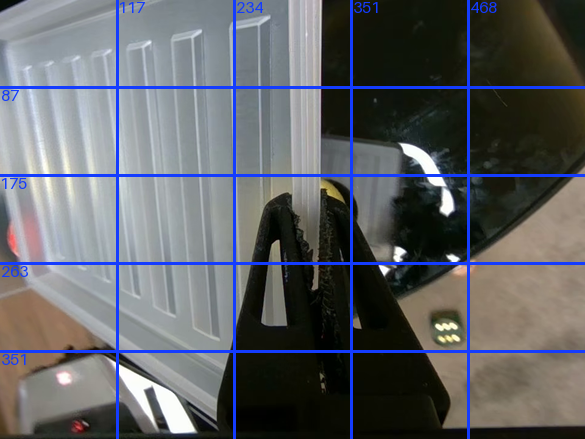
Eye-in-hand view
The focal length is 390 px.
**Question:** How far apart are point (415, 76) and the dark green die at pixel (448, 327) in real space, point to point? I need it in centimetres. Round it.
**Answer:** roughly 55 cm

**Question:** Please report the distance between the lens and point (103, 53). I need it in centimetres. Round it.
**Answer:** roughly 21 cm

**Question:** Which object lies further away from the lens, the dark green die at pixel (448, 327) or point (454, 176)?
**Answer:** the dark green die at pixel (448, 327)

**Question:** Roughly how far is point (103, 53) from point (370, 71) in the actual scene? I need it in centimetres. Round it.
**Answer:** roughly 22 cm

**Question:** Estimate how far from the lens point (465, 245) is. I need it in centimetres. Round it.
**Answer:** roughly 33 cm

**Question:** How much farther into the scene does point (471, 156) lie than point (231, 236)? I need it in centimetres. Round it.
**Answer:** roughly 14 cm

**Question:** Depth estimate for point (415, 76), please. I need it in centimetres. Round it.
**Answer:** roughly 33 cm

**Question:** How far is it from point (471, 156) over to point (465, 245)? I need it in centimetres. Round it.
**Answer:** roughly 7 cm

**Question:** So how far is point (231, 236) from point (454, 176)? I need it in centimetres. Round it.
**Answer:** roughly 22 cm

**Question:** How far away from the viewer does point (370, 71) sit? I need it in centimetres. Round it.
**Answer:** roughly 34 cm

